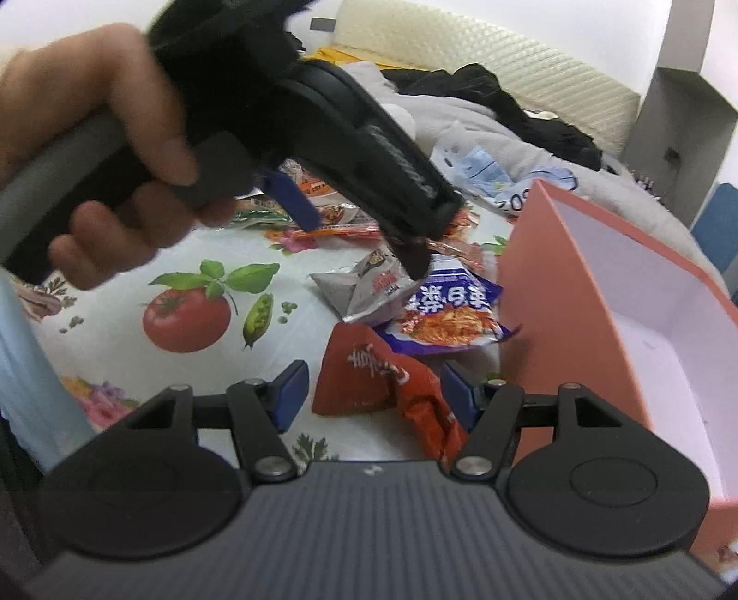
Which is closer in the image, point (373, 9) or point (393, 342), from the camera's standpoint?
point (393, 342)

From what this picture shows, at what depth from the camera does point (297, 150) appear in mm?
137

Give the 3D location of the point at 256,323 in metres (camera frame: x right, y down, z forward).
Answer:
(-0.084, 0.018, 0.247)

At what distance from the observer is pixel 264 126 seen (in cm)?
12.4

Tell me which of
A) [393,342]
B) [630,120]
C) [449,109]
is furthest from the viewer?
[630,120]

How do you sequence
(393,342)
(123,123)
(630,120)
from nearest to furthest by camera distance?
(123,123), (393,342), (630,120)

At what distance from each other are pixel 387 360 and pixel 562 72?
2.028 meters

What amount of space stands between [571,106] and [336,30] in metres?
1.439

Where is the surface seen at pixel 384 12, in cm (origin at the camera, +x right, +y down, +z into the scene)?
(8.2, -163.0, 144.3)

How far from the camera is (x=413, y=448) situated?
196 mm

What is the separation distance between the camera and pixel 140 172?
0.102 meters

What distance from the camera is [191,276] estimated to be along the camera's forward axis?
266mm

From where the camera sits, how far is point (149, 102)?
0.082 meters

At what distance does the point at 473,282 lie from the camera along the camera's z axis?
0.285m

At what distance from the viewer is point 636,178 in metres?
1.519

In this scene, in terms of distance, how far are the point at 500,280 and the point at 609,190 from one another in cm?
51.6

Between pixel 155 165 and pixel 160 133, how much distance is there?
1.3cm

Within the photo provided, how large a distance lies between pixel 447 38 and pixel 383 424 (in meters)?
2.007

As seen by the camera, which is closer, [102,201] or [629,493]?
[629,493]

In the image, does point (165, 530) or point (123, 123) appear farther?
point (123, 123)

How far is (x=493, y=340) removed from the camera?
247 mm

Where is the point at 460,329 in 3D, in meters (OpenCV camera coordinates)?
(0.072, 0.023, 0.262)

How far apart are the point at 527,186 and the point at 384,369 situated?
44.2 cm
